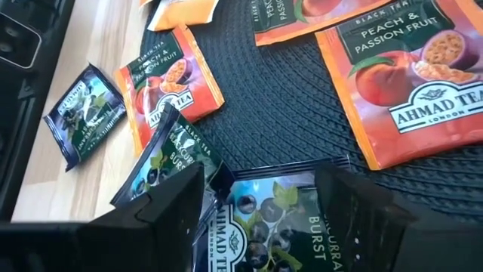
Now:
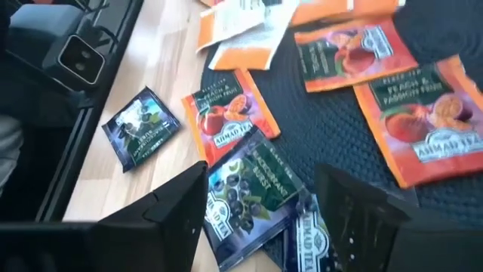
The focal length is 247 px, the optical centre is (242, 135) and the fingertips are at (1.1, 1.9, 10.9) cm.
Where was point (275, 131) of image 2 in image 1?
[218, 102]
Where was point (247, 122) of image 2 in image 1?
[185, 92]
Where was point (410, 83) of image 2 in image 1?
[393, 21]
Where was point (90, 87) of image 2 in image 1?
[26, 72]
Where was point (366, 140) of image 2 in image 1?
[333, 106]
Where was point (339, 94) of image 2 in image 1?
[300, 46]
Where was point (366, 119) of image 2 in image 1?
[331, 77]
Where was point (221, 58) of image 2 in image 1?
[162, 15]
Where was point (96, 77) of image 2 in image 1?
[32, 59]
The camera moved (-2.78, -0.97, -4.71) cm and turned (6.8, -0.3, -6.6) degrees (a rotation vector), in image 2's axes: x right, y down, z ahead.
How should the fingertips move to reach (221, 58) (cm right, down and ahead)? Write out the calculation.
Same point in image 1: (162, 15)
Lens distortion: small
With the camera's turn undone = (162, 15) rotated by (-6.8, 0.3, 6.6) degrees = (179, 42)
Shift in x = 179 − 221 = -42 px
Pixels from centre = 179 − 242 = -63 px
Depth = (focal length × move right − pixels from centre × move ahead) ÷ shift = (247 × (-2.78) − (-63) × (-4.71)) ÷ (-42) = (-686.66 − 296.73) ÷ (-42) = -983.39 ÷ (-42) = 23.4 cm
Right of the camera = (x − centre x) × depth ÷ focal length = (221 − 242) × 23.4 ÷ 247 = -2.0 cm
Down from the camera = (y − centre y) × depth ÷ focal length = (58 − 135) × 23.4 ÷ 247 = -7.3 cm
From the fingertips = (right, down, depth) − fingertips = (-2.0, -7.3, 23.4) − (1.1, 1.9, 10.9) = (-3.1, -9.2, 12.5) cm
Between the fingers? no
